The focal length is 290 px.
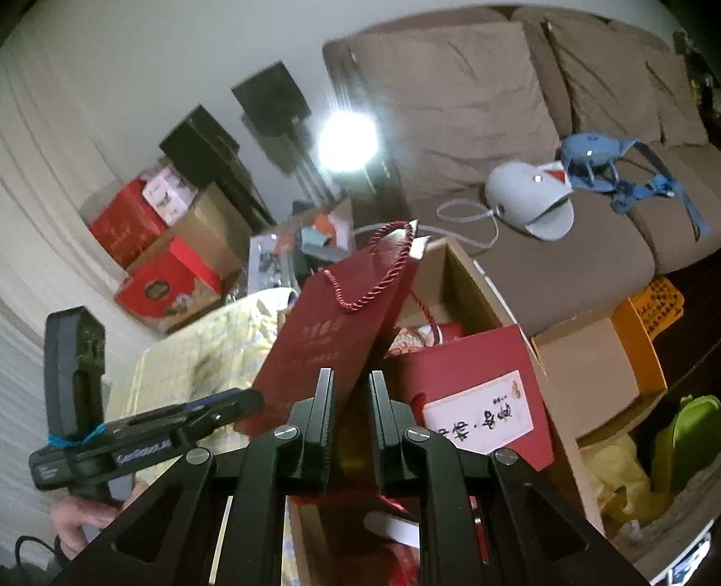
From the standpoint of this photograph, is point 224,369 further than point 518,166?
No

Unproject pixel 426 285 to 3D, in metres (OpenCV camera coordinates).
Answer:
(0.088, -0.011, 0.378)

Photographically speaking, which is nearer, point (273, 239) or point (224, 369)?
point (224, 369)

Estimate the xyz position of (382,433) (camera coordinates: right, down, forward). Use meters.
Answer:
(0.007, 0.044, 0.083)

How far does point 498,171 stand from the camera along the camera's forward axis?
58.1cm

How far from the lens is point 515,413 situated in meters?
0.185

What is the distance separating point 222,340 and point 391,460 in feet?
1.417

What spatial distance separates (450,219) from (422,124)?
0.878ft

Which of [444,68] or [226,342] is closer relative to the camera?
[226,342]

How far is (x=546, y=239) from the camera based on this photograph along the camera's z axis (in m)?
0.520

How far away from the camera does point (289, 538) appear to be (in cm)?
20.7

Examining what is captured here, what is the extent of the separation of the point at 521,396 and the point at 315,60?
1.103m

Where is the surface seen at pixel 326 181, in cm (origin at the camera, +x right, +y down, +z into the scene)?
(-12.8, -43.3, 105.0)

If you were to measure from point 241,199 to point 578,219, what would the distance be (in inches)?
45.36

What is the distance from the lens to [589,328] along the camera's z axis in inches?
20.63

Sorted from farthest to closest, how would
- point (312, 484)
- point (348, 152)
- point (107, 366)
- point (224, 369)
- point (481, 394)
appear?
point (107, 366), point (348, 152), point (224, 369), point (481, 394), point (312, 484)

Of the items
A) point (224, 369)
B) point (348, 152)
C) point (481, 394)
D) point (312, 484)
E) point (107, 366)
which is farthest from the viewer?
point (107, 366)

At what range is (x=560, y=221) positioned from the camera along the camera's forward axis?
20.29 inches

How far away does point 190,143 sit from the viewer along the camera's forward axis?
0.640 metres

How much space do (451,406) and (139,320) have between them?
3.308 ft

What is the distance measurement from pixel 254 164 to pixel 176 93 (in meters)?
0.470

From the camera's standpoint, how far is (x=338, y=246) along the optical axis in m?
0.747

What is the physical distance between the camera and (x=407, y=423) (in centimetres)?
8.8
